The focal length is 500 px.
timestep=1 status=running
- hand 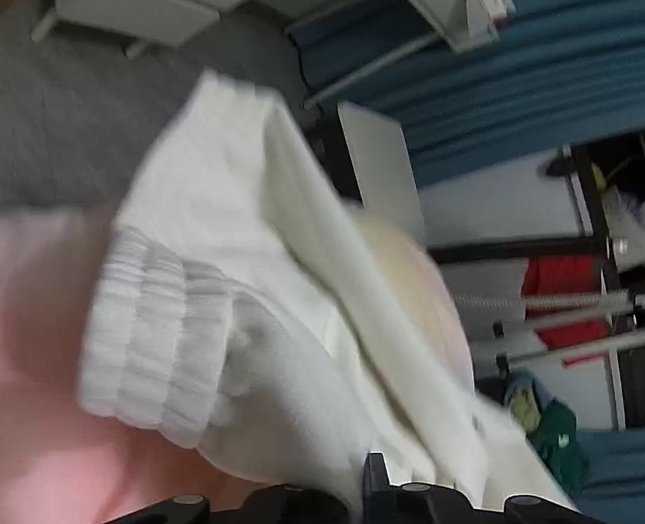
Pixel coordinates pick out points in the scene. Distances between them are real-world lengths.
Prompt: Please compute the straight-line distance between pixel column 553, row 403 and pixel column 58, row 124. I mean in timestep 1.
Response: 1.74 metres

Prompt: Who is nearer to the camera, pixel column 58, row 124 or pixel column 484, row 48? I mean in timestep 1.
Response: pixel column 58, row 124

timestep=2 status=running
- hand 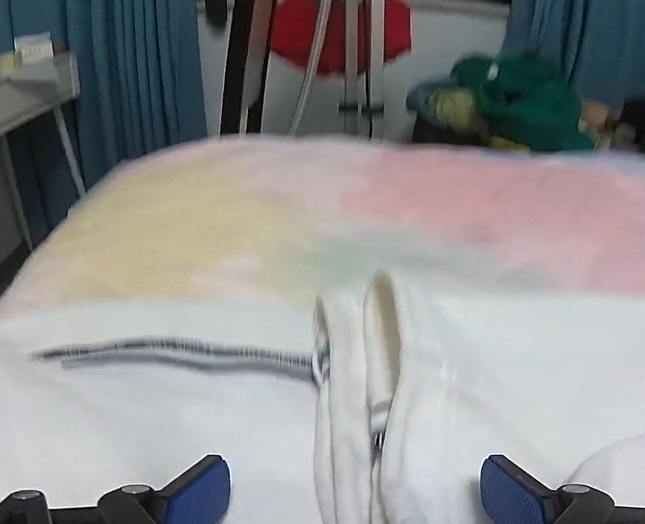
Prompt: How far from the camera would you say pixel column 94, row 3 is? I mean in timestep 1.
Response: 0.96 metres

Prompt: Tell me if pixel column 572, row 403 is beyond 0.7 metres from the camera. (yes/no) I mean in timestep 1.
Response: yes

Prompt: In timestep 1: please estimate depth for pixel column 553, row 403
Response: 1.58 metres

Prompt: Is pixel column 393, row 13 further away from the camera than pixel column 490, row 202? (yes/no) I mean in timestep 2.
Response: yes

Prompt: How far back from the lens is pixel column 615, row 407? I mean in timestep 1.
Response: 1.65 metres

